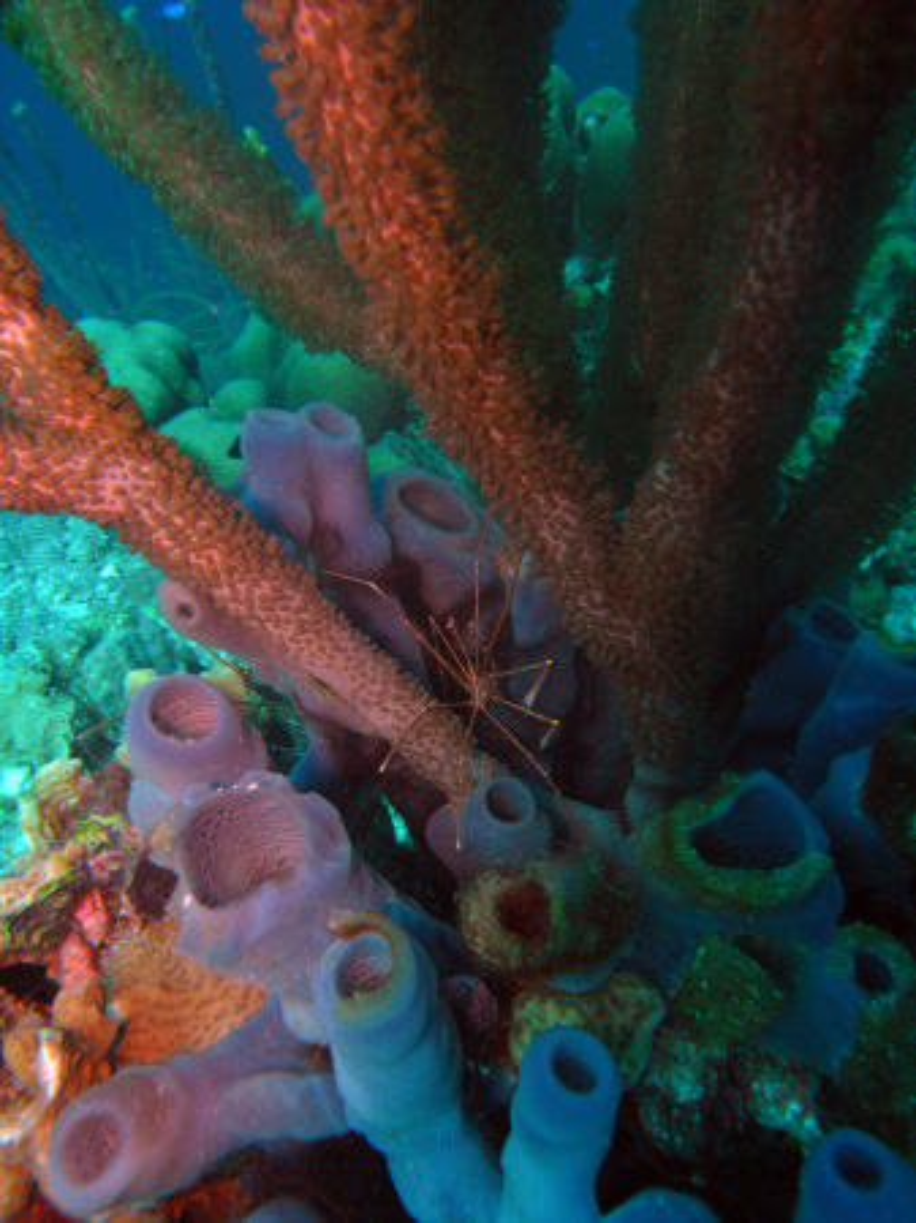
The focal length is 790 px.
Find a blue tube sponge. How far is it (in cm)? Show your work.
Pixel: (186, 743)
Edges: (129, 800), (229, 702)
Size in the image = sqrt((229 - 129)**2 + (800 - 702)**2) = 140 px
Actual size ~ 5.4 cm
Depth = focal length * actual size / size in the image = 790 * 5.4 / 140 = 30.5 cm
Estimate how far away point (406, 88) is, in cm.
21.9
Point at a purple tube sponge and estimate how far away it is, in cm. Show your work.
Pixel: (267, 884)
Edges: (240, 781), (305, 1036)
Size in the image = sqrt((305 - 240)**2 + (1036 - 781)**2) = 263 px
Actual size ~ 8.3 cm
Depth = focal length * actual size / size in the image = 790 * 8.3 / 263 = 24.9 cm
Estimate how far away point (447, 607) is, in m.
0.415
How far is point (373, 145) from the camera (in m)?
0.222
